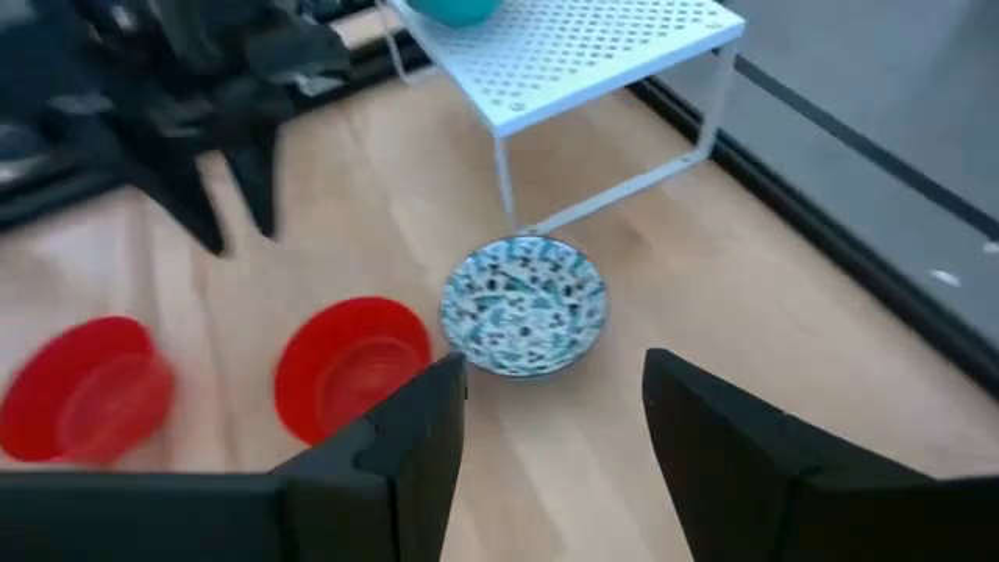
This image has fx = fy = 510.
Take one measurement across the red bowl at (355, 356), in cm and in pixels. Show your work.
Physical span ≈ 11.5 cm
Opposite edges: (277, 408), (412, 313)
Apparent span = √((412 − 277)² + (408 − 313)²) = 165 px
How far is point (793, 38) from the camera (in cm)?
201.8
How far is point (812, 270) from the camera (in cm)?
40.8
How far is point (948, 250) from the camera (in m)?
1.372
